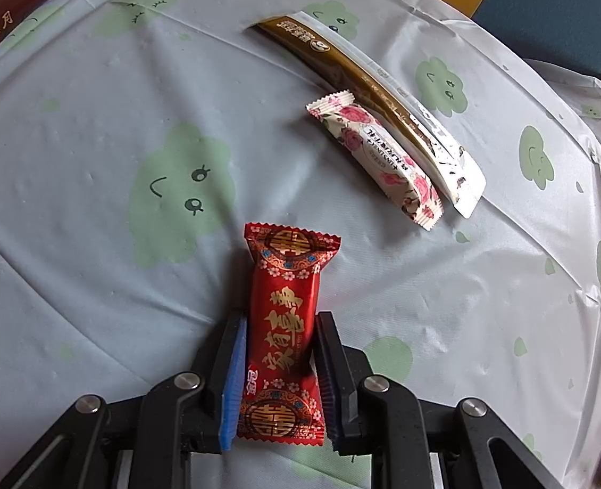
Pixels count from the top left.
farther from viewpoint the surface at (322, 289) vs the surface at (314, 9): the surface at (314, 9)
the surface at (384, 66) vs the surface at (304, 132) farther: the surface at (384, 66)
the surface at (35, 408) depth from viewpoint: 8.6 centimetres
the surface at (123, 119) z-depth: 13.4 centimetres
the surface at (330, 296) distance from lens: 13.3 centimetres
